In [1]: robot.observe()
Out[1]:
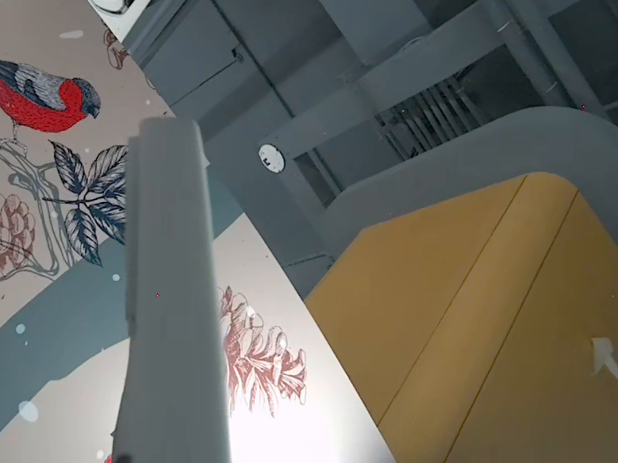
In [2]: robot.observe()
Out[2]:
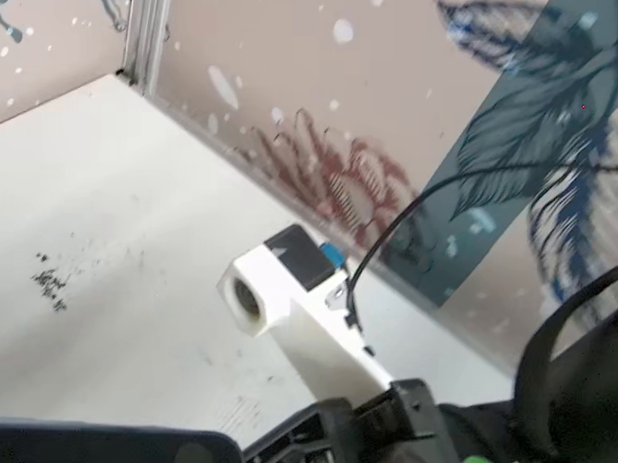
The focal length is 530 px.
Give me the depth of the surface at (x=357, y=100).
In this image, the depth of the surface at (x=357, y=100) is roughly 0.62 m.
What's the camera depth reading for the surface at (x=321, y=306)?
The z-distance from the camera to the surface at (x=321, y=306) is 0.26 m.
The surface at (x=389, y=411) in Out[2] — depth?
The camera is separated from the surface at (x=389, y=411) in Out[2] by 0.22 m.
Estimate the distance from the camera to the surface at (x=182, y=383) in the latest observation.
The photo places the surface at (x=182, y=383) in the latest observation at a depth of 0.48 m.
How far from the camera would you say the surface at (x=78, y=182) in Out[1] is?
Seen from the camera, the surface at (x=78, y=182) in Out[1] lies at a depth of 0.66 m.
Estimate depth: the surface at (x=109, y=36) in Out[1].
The surface at (x=109, y=36) in Out[1] has a depth from the camera of 0.74 m.
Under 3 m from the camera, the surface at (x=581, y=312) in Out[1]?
yes
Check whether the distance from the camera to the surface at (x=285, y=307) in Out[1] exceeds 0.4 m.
yes
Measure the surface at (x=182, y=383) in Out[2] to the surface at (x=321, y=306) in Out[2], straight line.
The surface at (x=321, y=306) in Out[2] lies at a distance from the surface at (x=182, y=383) in Out[2] of about 0.27 m.
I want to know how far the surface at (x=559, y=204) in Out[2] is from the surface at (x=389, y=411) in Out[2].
The Euclidean distance from the surface at (x=559, y=204) in Out[2] to the surface at (x=389, y=411) in Out[2] measures 0.42 m.
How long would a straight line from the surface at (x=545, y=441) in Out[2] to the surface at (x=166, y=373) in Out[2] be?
From the surface at (x=545, y=441) in Out[2] to the surface at (x=166, y=373) in Out[2] it is 0.32 m.
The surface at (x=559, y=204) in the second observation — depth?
The camera sees the surface at (x=559, y=204) in the second observation at a depth of 0.58 m.
